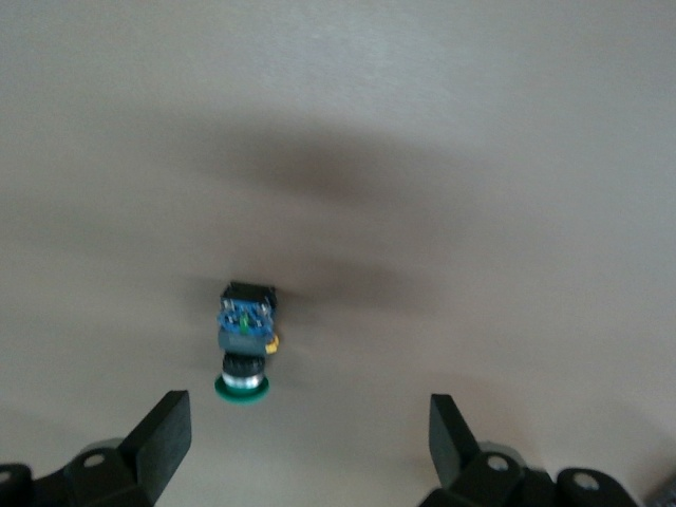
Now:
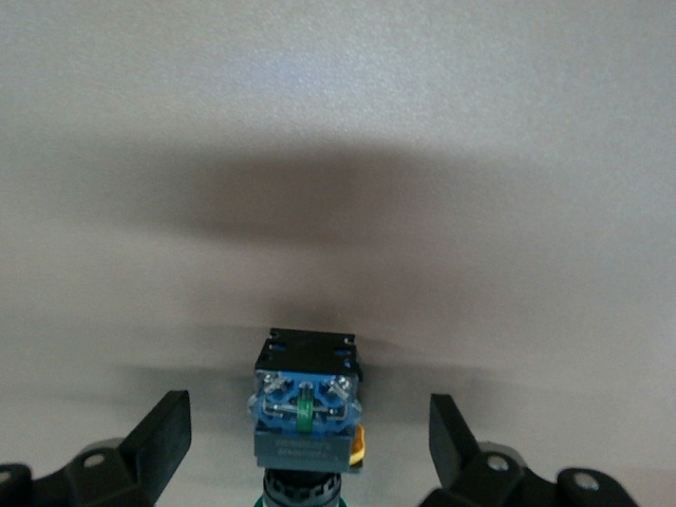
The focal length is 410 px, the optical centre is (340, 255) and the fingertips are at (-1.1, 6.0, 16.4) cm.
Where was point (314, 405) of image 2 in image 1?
[249, 319]
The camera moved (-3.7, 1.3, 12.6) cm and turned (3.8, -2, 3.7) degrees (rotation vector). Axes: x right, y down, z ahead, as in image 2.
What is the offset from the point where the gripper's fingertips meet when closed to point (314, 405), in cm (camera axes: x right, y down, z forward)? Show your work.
In image 1: (249, 319)
Lens distortion: small
Without the rotation = (249, 319) rotated by (-3.8, 2, -3.7) degrees = (268, 352)
Parallax in y = 352 − 405 = -53 px
Pixels from centre = 352 − 255 = 97 px
Depth = (focal length × move down − pixels from centre × move ahead) ÷ parallax = (410 × 1.3 − 97 × 12.6) ÷ (-53) = (533 − 1222.2) ÷ (-53) = -689.2 ÷ (-53) = 13.0 cm
Right of the camera = (x − centre x) × depth ÷ focal length = (314 − 340) × 13.0 ÷ 410 = -0.8 cm
Down from the camera = (y − centre y) × depth ÷ focal length = (405 − 255) × 13.0 ÷ 410 = 4.8 cm
From the fingertips = (right, down, depth) − fingertips = (-0.8, 4.8, 13.0) − (-1.1, 6.0, 16.4) = (0.3, -1.2, -3.4) cm
Would the fingertips close on that exact spot? maybe
